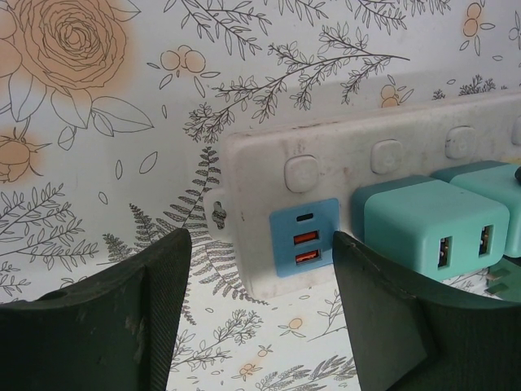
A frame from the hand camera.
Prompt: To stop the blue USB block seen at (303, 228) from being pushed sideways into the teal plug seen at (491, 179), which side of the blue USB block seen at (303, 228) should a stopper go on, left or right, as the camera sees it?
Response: Right

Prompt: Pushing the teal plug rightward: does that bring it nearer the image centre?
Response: No

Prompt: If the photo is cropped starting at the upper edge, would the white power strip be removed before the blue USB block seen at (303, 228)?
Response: Yes

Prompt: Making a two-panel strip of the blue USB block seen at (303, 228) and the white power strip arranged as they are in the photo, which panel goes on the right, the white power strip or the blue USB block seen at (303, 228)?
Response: The white power strip

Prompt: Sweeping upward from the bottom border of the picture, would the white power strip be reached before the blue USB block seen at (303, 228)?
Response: No

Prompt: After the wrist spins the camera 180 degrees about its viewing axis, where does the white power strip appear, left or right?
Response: Left

